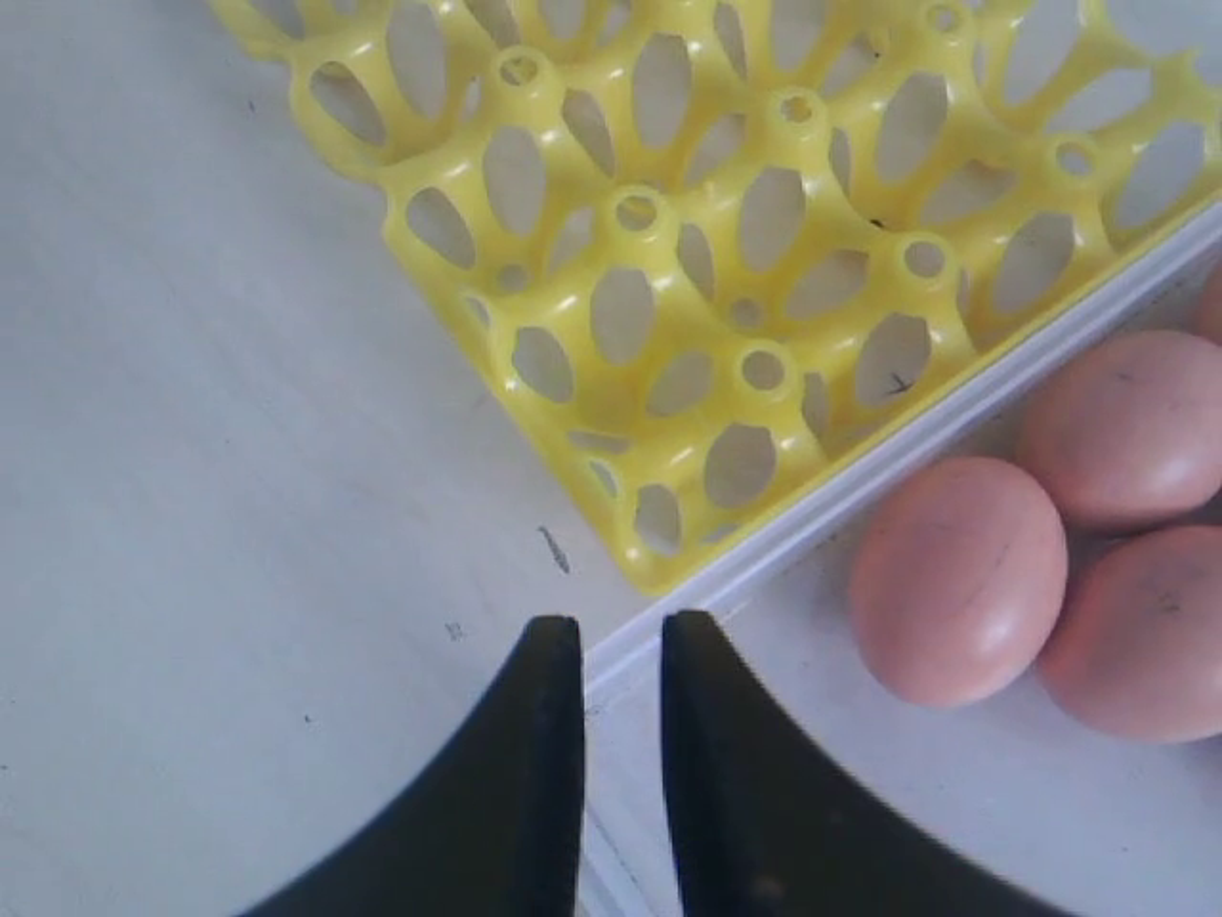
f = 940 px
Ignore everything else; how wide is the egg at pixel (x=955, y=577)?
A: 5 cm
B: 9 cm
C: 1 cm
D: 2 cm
A
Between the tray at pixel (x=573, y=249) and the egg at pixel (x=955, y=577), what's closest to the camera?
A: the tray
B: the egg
B
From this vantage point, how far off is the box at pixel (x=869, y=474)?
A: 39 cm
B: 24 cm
B
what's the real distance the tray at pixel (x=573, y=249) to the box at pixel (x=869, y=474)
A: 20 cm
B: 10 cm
B
